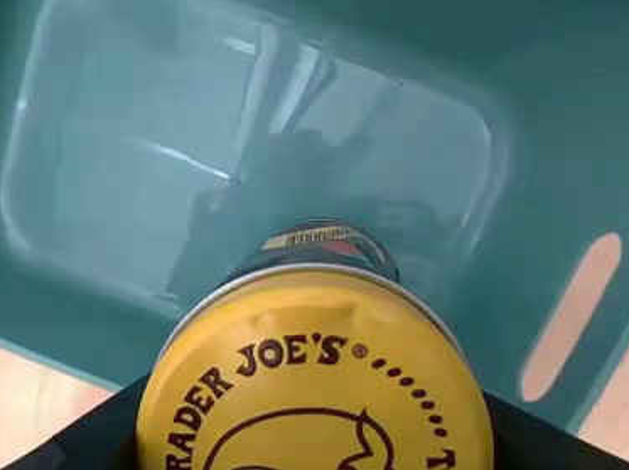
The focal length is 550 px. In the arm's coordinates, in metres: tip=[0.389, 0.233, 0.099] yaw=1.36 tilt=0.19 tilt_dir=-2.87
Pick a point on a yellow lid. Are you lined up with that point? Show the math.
Yellow lid: pixel (312, 438)
Going straight down, the gripper lands at: (295, 402)
Error right in the picture ≈ 0.002 m
Error up in the picture ≈ 0.010 m (measured in the arm's xy plane; from this camera angle, the point appears below the landing spot)
Picture right, in the arm's axes = (cos(yaw), sin(yaw)) = (cos(1.36), sin(1.36)) = (0.209, 0.978)
Picture up, in the arm's axes = (-sin(yaw), cos(yaw)) = (-0.978, 0.209)
Move = error right × picture right + error up × picture up = 0.002 × (0.209, 0.978) + 0.010 × (-0.978, 0.209) = (-0.009, 0.004) m
Goal = tip + move = (0.389, 0.233) + (-0.009, 0.004) = (0.380, 0.237) m
Length of the move = √((-0.009)² + 0.004²) = 0.010 m
Lined up (within 0.02 m)? 0.010 < 0.02, so yes
